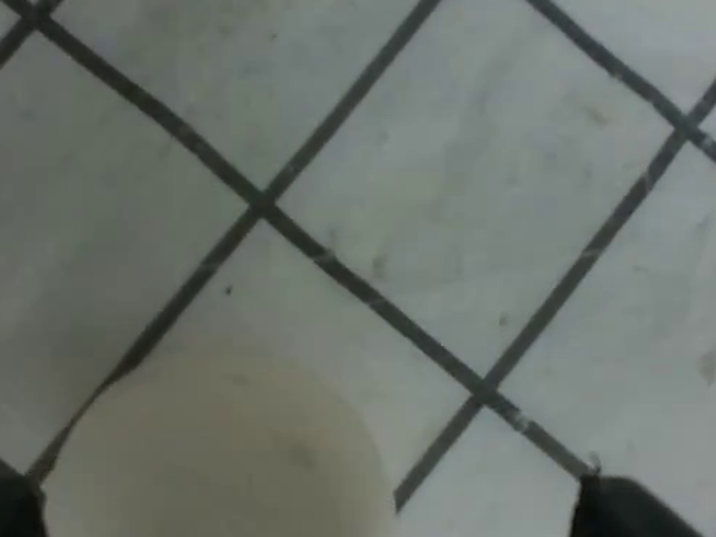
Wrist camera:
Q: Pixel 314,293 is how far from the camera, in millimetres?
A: About 173 millimetres.
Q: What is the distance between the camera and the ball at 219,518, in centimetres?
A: Around 13.3 centimetres.
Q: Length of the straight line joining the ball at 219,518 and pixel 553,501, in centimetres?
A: Best guess: 6.1 centimetres.
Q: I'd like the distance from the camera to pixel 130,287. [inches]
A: It's 6.6 inches away.
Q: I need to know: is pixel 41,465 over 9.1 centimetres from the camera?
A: yes
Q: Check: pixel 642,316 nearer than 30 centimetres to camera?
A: yes
